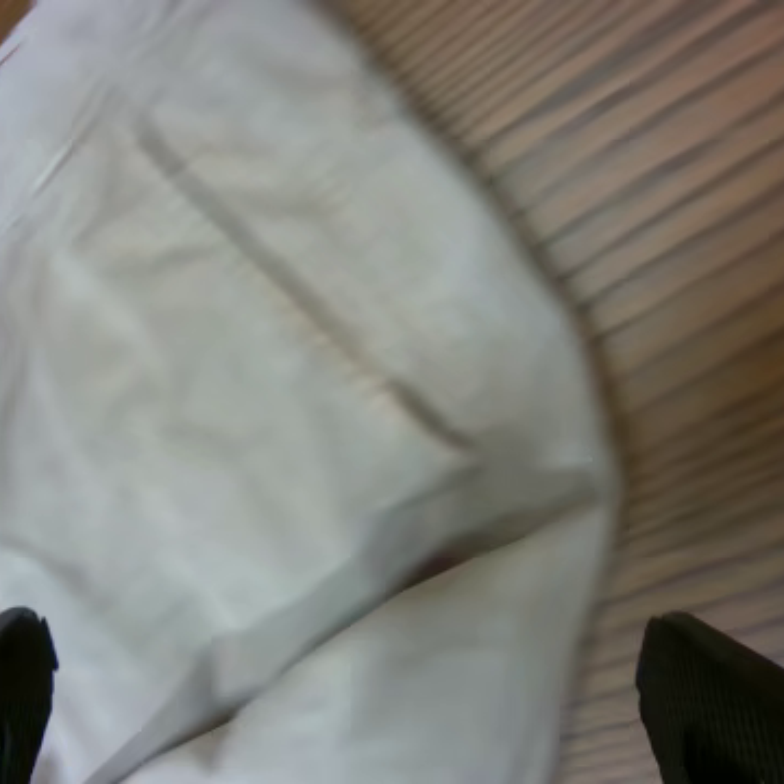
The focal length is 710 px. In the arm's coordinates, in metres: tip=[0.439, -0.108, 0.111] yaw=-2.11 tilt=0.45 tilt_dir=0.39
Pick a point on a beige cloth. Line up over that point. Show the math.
Beige cloth: at (149, 384)
Spot straight below the gripper: (494, 450)
Error right in the picture ≈ -0.120 m
Error up in the picture ≈ 0.011 m
Picture right, in the arm's axes = (cos(yaw), sin(yaw)) = (cos(-2.11), sin(-2.11)) = (-0.513, -0.858)
Picture up, in the arm's axes = (-sin(yaw), cos(yaw)) = (0.858, -0.513)
Move = error right * picture right + error up * picture up = -0.120 * (-0.513, -0.858) + 0.011 * (0.858, -0.513) = (0.071, 0.097) m
Goal = tip + move = (0.439, -0.108) + (0.071, 0.097) = (0.510, -0.011) m
Distance to move = sqrt(0.071^2 + 0.097^2) = 0.120 m
Lined up before moving (within 0.02 m)? 0.120 >= 0.02, so no
